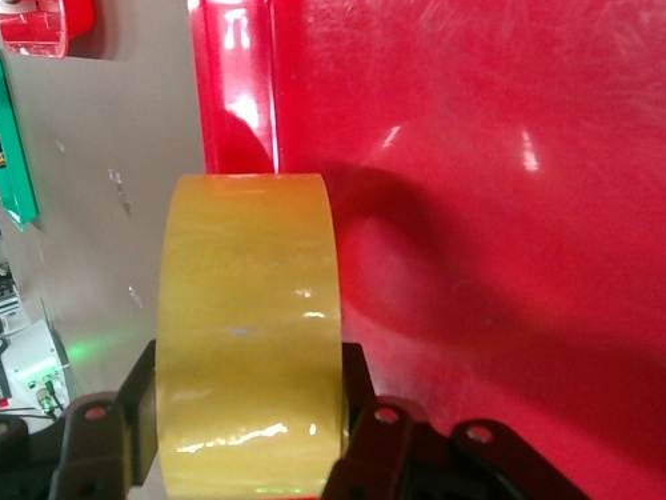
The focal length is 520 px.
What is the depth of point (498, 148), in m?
0.16
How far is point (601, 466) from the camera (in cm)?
15.4
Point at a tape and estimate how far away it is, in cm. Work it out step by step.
Location: (249, 300)
Edges: (156, 339), (340, 333)
Apparent span = sqrt((340 - 156)**2 + (339 - 333)**2) = 184 px
True span ~ 4.5 cm
Distance from the camera = focal length * true span / apparent span = 520 * 4.5 / 184 = 12.7 cm
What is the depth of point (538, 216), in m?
0.15
